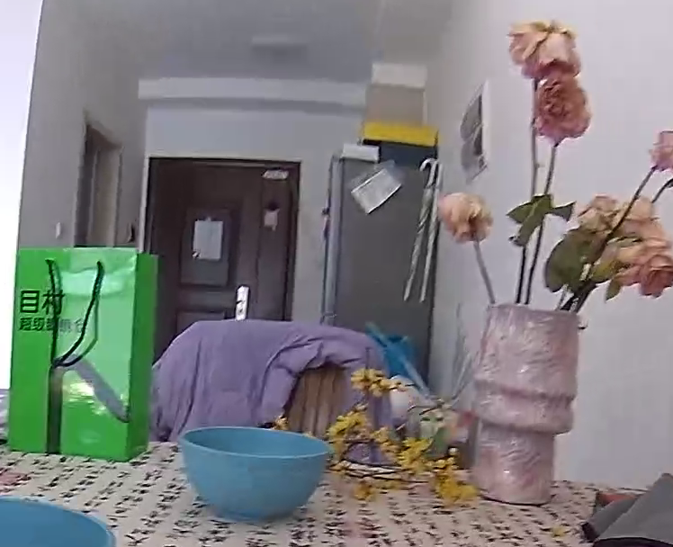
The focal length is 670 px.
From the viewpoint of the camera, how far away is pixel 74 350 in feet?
2.56

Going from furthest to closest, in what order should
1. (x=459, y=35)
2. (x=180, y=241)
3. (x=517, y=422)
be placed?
(x=180, y=241) → (x=459, y=35) → (x=517, y=422)

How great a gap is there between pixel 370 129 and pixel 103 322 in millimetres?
2953

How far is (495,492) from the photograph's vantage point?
0.77 metres

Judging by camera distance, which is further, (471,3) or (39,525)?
(471,3)

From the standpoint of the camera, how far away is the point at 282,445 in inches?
26.91

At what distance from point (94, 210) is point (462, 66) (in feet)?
8.38

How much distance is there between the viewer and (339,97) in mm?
4838

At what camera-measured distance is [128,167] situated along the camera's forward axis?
468.0 centimetres

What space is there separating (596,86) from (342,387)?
92.4cm

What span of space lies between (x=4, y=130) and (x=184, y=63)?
186.4 centimetres

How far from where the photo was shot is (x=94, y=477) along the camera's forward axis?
675mm

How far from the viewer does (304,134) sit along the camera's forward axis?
5.12 meters

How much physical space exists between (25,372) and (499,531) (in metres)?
0.60

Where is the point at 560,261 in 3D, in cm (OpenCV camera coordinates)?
(26.3, -2.6, 76.2)

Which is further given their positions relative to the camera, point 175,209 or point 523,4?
point 175,209

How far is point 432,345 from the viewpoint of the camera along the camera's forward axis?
10.744 ft

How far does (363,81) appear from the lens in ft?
15.29

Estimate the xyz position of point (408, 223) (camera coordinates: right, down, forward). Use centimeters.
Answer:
(36.3, -26.0, 338.4)

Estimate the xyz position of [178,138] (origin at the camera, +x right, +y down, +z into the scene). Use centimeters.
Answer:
(-117.7, -108.5, 510.3)

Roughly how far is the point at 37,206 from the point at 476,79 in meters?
2.11

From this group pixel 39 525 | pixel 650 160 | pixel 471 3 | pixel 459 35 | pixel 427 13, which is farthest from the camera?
pixel 427 13

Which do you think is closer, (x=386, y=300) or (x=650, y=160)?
(x=650, y=160)
